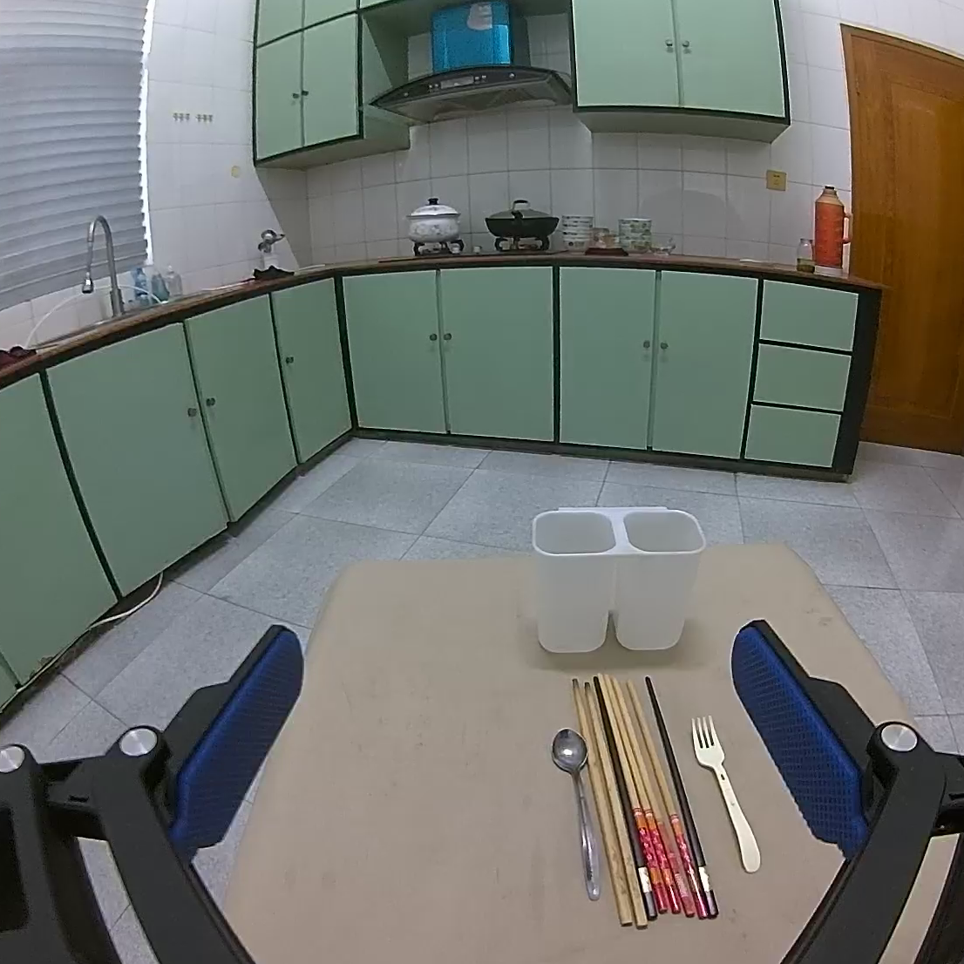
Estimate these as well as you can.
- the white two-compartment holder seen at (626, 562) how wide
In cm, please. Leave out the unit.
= 14.1
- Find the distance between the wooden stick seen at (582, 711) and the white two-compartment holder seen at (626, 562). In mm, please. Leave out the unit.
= 136
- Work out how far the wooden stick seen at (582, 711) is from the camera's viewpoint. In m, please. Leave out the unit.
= 0.428
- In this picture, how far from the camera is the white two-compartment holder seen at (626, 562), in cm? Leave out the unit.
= 44.3
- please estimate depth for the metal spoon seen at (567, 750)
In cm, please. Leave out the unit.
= 38.9
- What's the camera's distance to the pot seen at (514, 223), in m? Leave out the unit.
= 1.977
